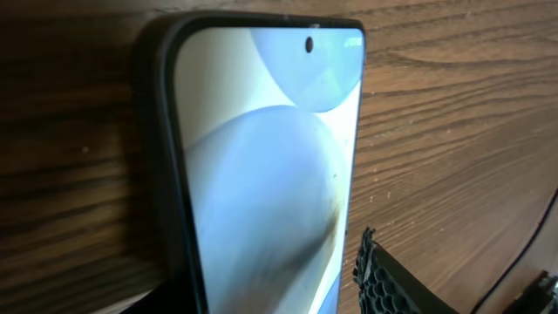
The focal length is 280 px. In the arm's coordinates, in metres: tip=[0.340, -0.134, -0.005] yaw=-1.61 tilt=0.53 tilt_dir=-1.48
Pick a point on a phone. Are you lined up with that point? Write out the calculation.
Phone: pixel (247, 78)
Spot straight below the gripper: (276, 257)
Gap right in the picture ≈ -0.011 m
Gap up in the picture ≈ 0.060 m
Picture right, in the arm's axes = (cos(yaw), sin(yaw)) = (cos(-1.61), sin(-1.61)) = (-0.039, -0.999)
Picture up, in the arm's axes = (-sin(yaw), cos(yaw)) = (0.999, -0.039)
Move = gap right × picture right + gap up × picture up = -0.011 × (-0.039, -0.999) + 0.060 × (0.999, -0.039) = (0.060, 0.009) m
Goal = tip + move = (0.340, -0.134) + (0.060, 0.009) = (0.400, -0.125) m
Length of the move = √(0.060² + 0.009²) = 0.061 m
Lined up (within 0.02 m)? 0.061 ≥ 0.02, so no
